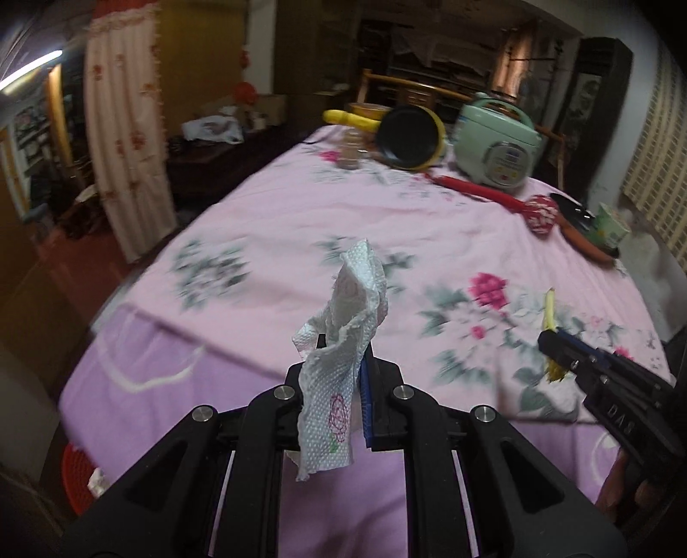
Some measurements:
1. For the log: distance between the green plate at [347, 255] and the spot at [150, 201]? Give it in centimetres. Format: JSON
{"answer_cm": null}
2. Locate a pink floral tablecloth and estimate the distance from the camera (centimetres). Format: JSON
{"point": [266, 215], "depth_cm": 34.3}
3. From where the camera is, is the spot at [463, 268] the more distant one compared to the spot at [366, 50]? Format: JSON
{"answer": false}
